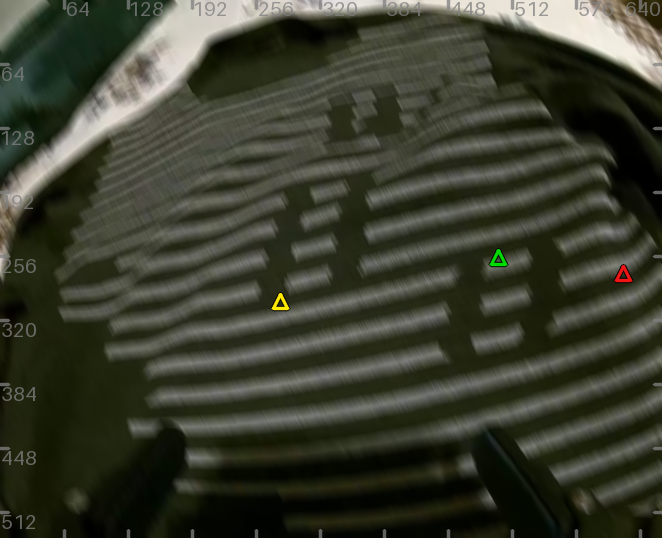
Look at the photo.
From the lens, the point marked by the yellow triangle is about 17.4 centimetres away.
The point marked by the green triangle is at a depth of 14.7 centimetres.
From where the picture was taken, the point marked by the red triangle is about 12.1 centimetres away.
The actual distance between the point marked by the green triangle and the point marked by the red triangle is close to 6.6 centimetres.
